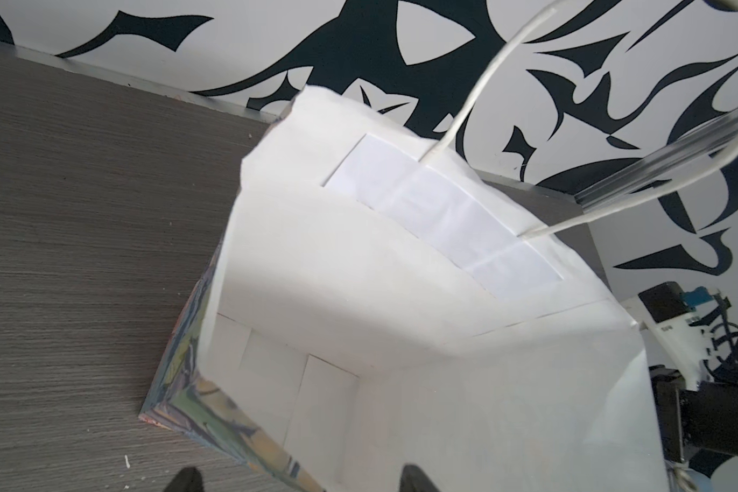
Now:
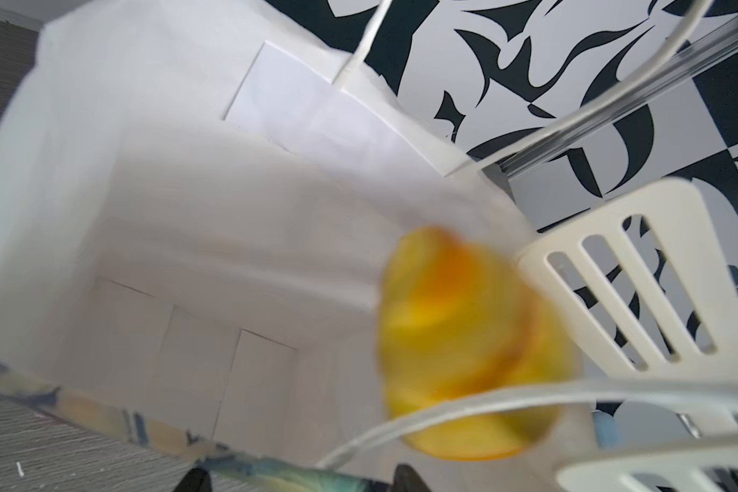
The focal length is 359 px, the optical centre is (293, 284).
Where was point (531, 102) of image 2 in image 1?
[610, 134]
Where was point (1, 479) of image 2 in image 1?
[113, 468]
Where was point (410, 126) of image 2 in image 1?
[487, 195]
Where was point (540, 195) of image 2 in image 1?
[620, 228]
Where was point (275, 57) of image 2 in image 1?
[373, 143]
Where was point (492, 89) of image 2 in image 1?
[567, 122]
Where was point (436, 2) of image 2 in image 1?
[504, 43]
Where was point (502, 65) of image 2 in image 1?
[578, 100]
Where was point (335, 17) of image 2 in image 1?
[407, 65]
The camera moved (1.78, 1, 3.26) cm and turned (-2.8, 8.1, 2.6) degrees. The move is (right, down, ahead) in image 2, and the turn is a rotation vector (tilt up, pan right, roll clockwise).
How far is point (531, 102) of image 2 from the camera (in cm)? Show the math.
Match in image 1: (610, 134)
Lens distortion: small, but non-square pixels can throw off triangulation
Depth: about 65.0 cm
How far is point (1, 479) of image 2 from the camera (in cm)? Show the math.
Match in image 1: (113, 468)
Lens distortion: small, but non-square pixels can throw off triangulation
Depth: about 24.7 cm
